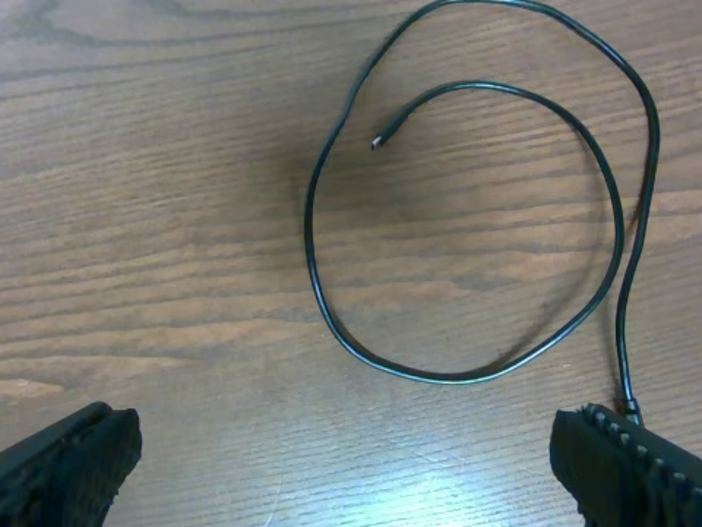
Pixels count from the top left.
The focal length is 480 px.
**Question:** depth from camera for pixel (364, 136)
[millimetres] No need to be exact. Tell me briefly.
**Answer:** Roughly 301 millimetres from the viewpoint.

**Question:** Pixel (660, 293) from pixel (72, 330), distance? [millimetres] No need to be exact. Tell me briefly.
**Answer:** About 351 millimetres apart.

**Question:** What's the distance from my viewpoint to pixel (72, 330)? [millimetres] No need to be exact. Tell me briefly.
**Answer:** Close to 285 millimetres.

